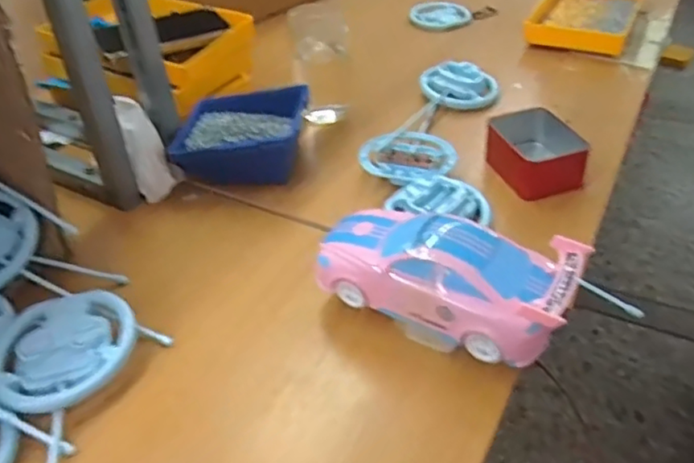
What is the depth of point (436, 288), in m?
0.427
